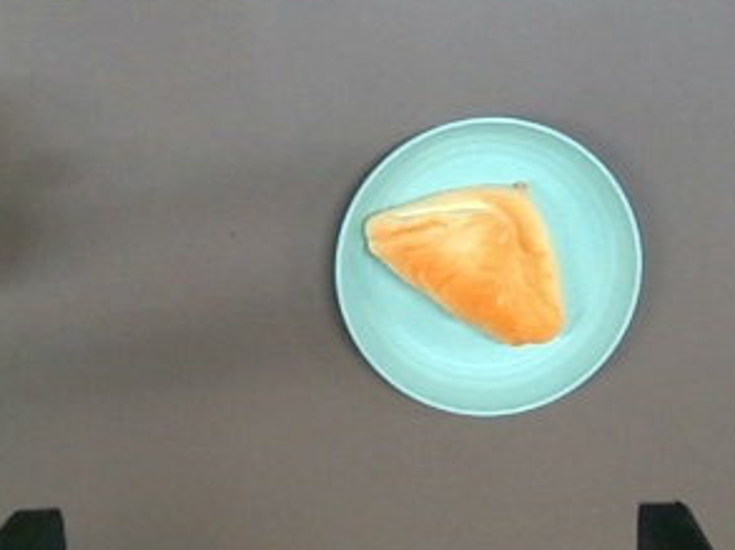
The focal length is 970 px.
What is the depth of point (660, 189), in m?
0.647
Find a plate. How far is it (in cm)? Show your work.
Pixel: (442, 362)
Endpoints: (337, 267), (640, 267)
Apparent span = 640 - 337 = 303 px
True span ≈ 20.0 cm
Depth = focal length * true span / apparent span = 970 * 20.0 / 303 = 64.0 cm
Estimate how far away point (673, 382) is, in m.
0.667
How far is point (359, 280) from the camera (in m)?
0.634
